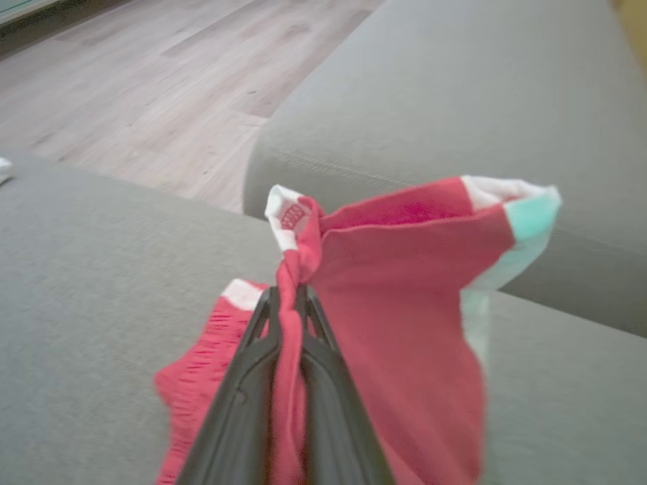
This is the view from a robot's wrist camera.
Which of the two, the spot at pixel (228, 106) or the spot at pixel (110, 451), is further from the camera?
The spot at pixel (228, 106)
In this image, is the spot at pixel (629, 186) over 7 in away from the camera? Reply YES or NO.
YES
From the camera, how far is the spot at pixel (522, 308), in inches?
10.7 in
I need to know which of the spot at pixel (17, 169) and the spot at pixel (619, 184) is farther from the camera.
The spot at pixel (619, 184)
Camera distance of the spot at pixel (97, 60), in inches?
60.4 in
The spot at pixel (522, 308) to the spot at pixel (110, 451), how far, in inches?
11.8 in
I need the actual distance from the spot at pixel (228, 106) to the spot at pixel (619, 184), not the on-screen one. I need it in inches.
45.5 in
